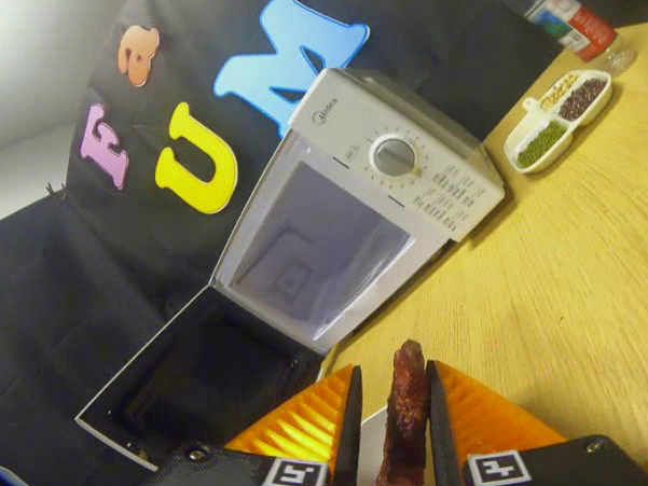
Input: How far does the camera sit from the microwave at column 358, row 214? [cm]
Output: Approx. 44.0 centimeters.
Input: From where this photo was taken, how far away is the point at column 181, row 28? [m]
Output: Approx. 0.815 meters.
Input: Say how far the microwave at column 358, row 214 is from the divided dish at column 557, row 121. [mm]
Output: Approx. 270 millimeters.
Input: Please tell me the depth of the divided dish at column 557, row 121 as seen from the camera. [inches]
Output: Approx. 11.4 inches.
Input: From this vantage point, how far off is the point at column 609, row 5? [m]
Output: Approx. 0.361 meters.
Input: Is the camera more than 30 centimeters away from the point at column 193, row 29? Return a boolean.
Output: True
